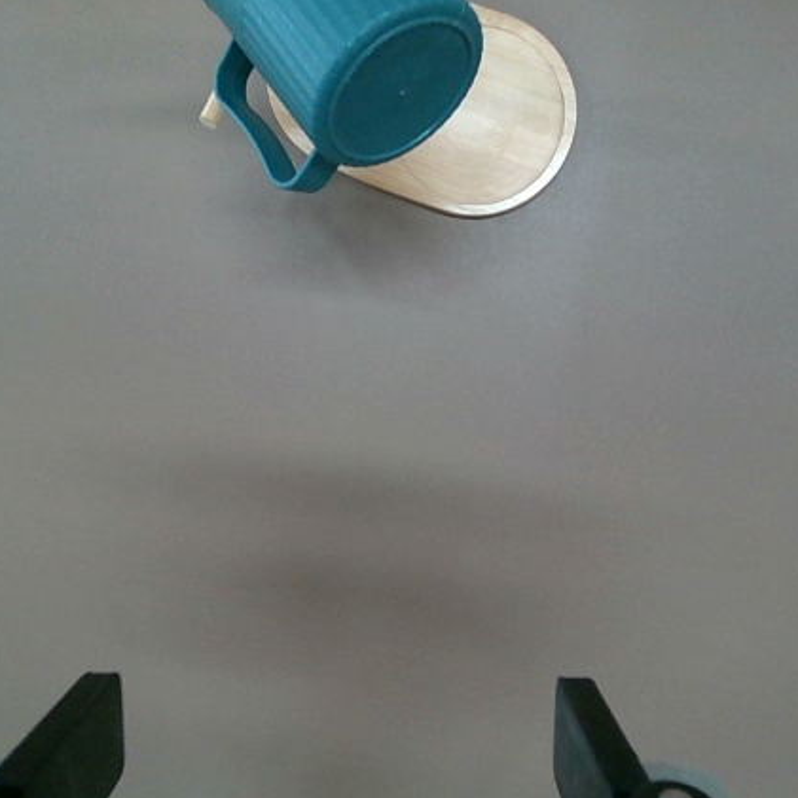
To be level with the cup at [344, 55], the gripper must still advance 109 mm.
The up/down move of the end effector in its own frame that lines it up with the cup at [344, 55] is 179 mm up.
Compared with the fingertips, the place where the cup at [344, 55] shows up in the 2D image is higher.
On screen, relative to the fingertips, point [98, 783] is lower.
